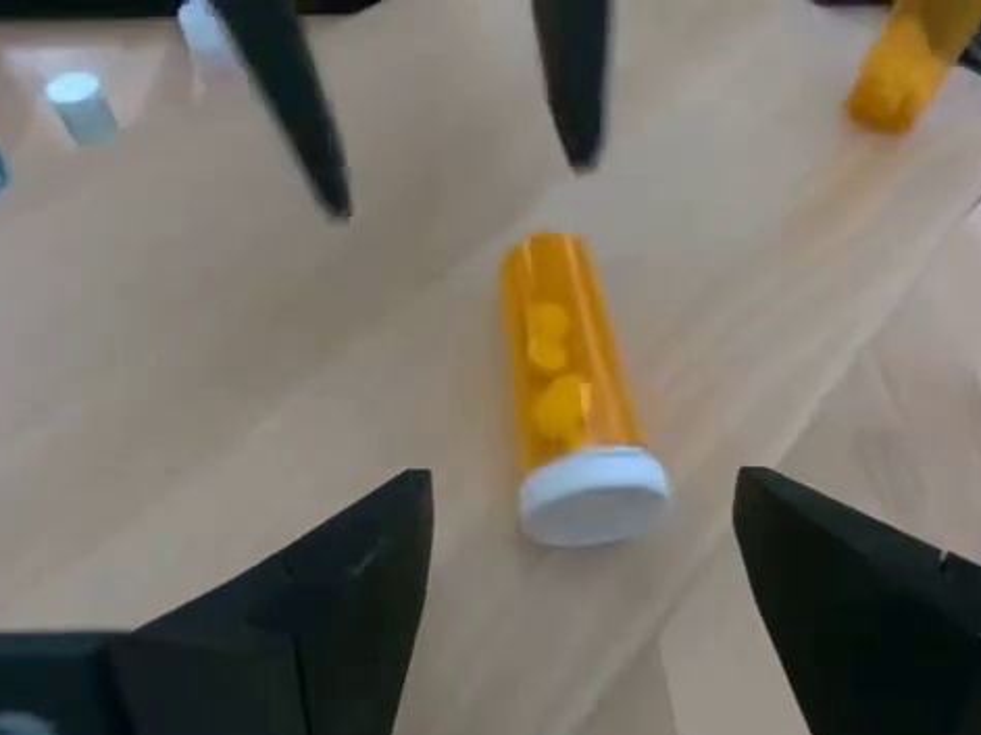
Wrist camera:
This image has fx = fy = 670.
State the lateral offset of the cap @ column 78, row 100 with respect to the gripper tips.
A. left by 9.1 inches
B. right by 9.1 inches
A. left by 9.1 inches

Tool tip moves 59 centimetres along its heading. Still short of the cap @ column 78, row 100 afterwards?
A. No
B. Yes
A. No

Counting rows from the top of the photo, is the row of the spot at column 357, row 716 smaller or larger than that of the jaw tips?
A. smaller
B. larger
B. larger

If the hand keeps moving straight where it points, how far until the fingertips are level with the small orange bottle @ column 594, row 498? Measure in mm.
5 millimetres.

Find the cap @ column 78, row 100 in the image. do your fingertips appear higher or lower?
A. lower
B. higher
A. lower

